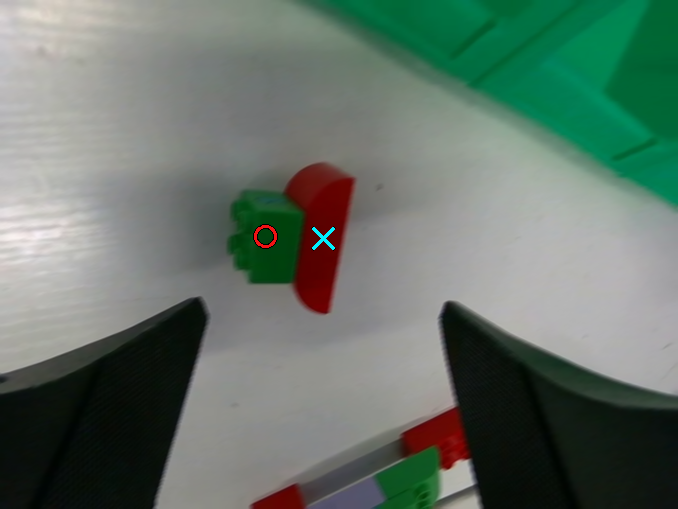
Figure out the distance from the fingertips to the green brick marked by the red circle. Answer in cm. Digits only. 3.6
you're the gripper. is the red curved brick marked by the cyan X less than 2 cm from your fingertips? No.
